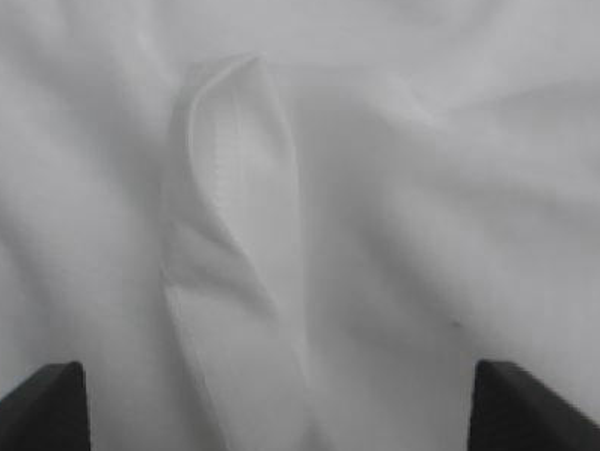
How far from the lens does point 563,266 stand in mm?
171

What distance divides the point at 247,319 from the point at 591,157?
0.088 meters

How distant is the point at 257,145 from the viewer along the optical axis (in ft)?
0.611

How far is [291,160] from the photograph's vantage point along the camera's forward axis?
0.185 meters

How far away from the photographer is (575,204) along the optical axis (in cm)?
16.9

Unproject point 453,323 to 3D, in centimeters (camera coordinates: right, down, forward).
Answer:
(3.6, 2.3, 17.7)

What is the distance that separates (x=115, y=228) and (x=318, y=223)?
2.09 inches

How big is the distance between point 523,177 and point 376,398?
6.3 centimetres

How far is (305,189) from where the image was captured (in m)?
0.182

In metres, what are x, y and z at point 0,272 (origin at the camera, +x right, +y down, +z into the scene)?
(-0.081, 0.013, 0.198)

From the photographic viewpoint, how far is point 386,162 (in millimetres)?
177

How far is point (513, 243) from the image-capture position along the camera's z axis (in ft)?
0.564

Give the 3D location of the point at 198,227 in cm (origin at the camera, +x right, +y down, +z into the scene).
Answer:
(-2.5, 0.0, 18.5)

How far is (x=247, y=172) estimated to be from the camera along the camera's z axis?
186mm

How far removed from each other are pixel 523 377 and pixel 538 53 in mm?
90

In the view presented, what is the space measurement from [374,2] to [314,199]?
4.9cm

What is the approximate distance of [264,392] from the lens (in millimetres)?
185

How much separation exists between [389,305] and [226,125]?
60mm
